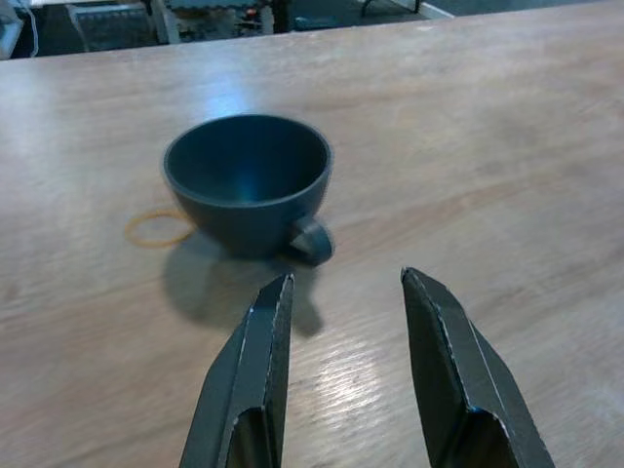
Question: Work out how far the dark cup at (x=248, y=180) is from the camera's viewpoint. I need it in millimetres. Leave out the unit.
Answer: 270

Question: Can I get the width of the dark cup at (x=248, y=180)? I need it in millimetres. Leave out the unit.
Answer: 81

